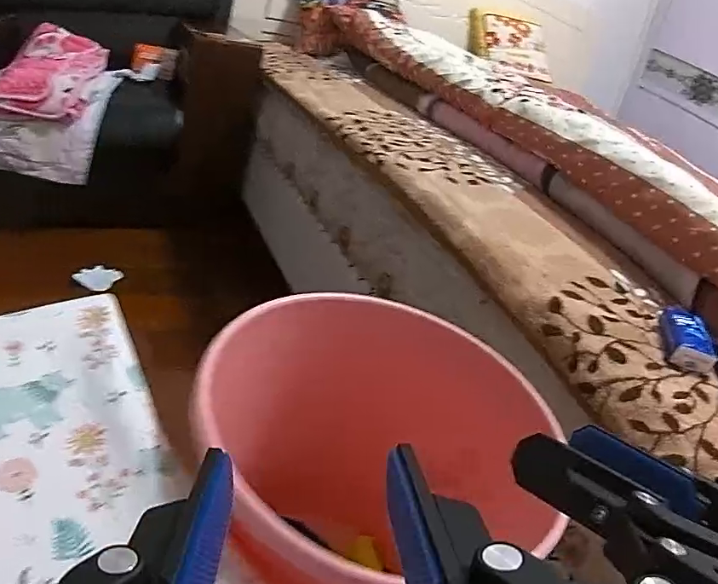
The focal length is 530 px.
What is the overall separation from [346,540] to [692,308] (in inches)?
20.70

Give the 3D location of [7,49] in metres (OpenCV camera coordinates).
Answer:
(-0.982, -0.724, 1.142)

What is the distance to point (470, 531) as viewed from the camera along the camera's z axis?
8.8cm

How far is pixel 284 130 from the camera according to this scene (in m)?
1.17

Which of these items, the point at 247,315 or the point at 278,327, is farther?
the point at 278,327

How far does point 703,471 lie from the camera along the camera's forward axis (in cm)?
36.6

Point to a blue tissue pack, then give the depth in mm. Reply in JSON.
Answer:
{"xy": [687, 339], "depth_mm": 473}

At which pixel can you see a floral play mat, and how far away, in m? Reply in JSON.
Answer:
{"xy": [19, 434], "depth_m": 0.228}

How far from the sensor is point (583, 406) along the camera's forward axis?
473mm

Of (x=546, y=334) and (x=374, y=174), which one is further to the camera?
(x=374, y=174)

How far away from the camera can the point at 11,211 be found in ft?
3.72

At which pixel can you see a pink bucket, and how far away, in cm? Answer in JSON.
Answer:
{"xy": [318, 382], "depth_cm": 37.9}

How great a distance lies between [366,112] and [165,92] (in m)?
0.60

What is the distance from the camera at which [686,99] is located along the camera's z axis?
2.37 metres

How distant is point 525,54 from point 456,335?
2032 millimetres

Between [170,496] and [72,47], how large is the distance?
55.36 inches

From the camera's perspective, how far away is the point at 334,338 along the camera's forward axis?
1.214 feet

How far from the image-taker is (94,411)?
0.841 ft

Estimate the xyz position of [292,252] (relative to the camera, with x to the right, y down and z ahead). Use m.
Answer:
(-0.143, -0.085, 1.130)

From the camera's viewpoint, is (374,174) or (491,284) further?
(374,174)

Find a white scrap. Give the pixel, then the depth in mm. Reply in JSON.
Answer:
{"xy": [96, 276], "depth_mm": 1122}
